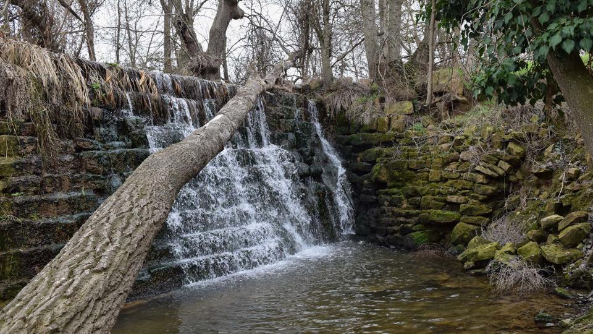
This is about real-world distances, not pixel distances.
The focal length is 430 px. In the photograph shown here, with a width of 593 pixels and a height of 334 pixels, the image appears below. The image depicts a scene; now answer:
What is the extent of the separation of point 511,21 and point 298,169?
5618 mm

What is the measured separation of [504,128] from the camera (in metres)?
7.24

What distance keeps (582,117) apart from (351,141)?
6.18 meters

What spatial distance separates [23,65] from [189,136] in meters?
2.78

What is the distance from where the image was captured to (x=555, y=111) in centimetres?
646

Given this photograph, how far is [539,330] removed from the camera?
12.0 feet

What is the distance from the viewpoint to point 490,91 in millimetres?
4055

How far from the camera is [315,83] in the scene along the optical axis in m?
11.4

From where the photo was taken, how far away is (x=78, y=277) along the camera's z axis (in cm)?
230

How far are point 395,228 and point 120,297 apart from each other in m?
6.26

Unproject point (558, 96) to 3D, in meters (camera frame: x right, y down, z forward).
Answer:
(2.79, -0.74, 4.56)

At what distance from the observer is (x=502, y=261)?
5.11 meters

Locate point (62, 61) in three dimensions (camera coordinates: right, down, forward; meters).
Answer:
(-3.33, -1.50, 6.10)

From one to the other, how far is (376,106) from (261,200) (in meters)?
3.54

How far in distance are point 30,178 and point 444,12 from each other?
503 centimetres

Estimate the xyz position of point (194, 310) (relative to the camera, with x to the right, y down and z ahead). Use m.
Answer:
(-1.13, 1.59, 4.75)

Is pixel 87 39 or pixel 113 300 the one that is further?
pixel 87 39

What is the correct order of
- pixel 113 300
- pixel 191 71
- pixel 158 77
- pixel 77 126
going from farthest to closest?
1. pixel 191 71
2. pixel 158 77
3. pixel 77 126
4. pixel 113 300

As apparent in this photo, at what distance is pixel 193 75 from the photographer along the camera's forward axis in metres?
11.4

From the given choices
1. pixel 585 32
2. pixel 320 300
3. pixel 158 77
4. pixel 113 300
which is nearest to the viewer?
pixel 113 300

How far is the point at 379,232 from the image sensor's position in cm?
839

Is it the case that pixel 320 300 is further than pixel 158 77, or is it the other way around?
pixel 158 77

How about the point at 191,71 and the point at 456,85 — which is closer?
the point at 456,85
